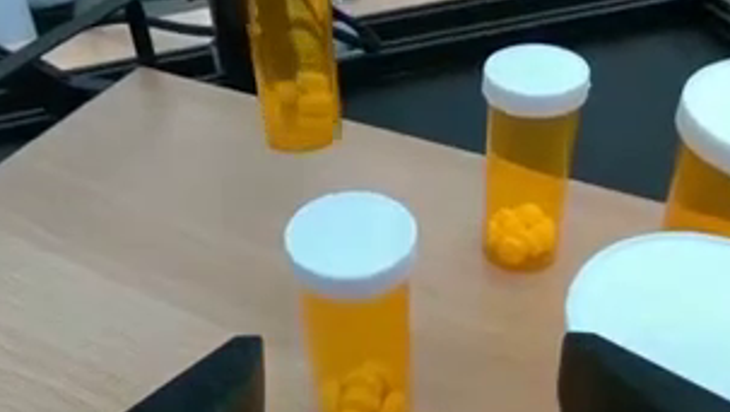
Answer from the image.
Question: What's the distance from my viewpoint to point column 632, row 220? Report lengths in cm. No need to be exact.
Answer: about 24 centimeters

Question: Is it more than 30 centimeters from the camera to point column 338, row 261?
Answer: no

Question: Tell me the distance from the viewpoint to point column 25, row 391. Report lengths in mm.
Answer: about 203 millimeters

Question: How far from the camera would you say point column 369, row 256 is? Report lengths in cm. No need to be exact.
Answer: about 15 centimeters

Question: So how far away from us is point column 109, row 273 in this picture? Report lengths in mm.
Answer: about 238 millimeters

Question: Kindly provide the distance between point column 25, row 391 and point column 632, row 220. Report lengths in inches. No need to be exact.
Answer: about 7 inches

